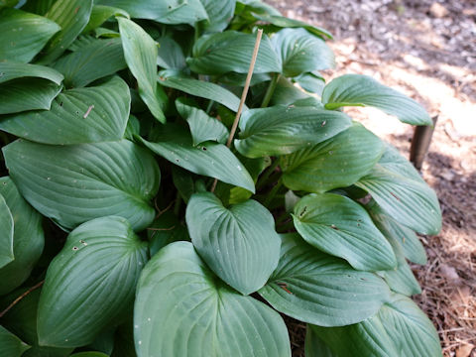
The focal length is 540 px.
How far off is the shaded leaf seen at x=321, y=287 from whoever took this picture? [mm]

842 millimeters.

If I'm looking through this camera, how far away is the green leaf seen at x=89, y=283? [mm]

779 millimeters.

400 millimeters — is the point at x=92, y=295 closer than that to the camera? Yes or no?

No.

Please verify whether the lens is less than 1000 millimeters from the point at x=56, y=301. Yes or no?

Yes.

